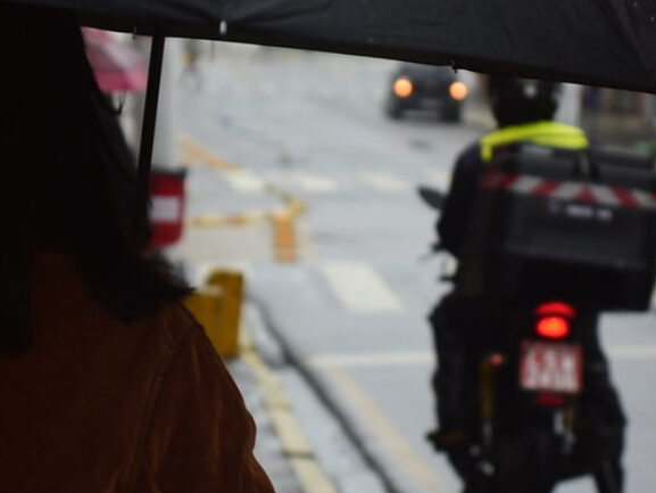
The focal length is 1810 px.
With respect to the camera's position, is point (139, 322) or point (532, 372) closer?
point (139, 322)

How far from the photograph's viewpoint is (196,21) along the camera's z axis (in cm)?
212

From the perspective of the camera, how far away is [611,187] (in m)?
6.65

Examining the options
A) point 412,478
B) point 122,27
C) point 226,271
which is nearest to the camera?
point 122,27

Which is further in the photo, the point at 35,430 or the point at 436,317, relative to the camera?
the point at 436,317

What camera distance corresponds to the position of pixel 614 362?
11.3 meters

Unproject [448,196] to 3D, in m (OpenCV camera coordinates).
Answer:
(0.48, -0.20, 7.21)

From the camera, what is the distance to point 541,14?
96.5 inches

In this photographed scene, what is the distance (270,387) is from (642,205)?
4.06m

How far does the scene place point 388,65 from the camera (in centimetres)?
6027

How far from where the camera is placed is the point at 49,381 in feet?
7.02

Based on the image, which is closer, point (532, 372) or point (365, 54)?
point (365, 54)

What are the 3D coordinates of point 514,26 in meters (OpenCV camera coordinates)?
(0.25, -0.29, 2.41)

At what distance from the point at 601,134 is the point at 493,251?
33610 millimetres

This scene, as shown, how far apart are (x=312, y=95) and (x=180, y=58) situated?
1233 inches

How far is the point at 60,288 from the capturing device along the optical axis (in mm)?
2168

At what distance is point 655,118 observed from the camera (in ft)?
143

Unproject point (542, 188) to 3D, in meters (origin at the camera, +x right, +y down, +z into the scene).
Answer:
(0.78, -0.21, 6.61)

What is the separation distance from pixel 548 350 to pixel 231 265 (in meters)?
9.69

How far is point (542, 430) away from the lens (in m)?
6.77

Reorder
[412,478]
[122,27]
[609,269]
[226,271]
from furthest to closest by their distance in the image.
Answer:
[226,271] > [412,478] > [609,269] > [122,27]

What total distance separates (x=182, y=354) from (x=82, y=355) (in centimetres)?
13

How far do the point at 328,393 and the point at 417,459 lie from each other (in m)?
1.78
